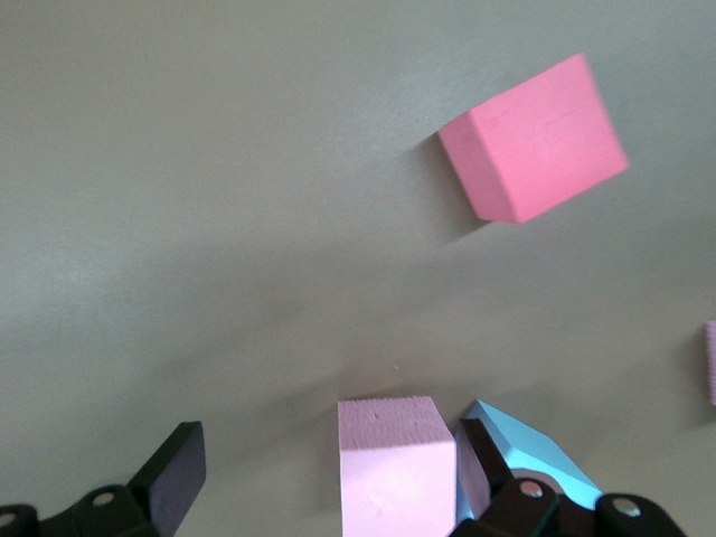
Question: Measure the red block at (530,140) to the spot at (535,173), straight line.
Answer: about 1.6 centimetres

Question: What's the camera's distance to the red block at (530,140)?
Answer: about 20.3 centimetres

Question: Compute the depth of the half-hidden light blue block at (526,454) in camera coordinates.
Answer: about 23.2 centimetres

